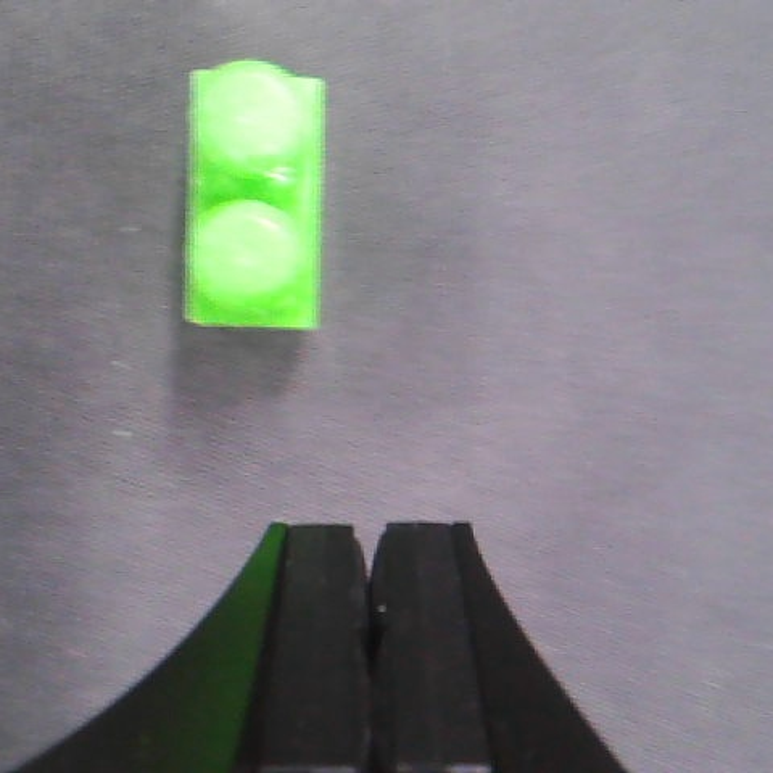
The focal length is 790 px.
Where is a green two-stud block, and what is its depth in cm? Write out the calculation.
Position in the image: (255, 195)
Opposite edges: (251, 326), (258, 61)
Apparent size = √((258 − 251)² + (326 − 61)²) = 265 px
Physical size ≈ 6.4 cm
Depth = focal length × physical size / apparent size = 790 × 6.4 / 265 = 19.1 cm
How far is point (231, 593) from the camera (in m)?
0.10
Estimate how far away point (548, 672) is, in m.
0.09
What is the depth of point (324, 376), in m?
0.22
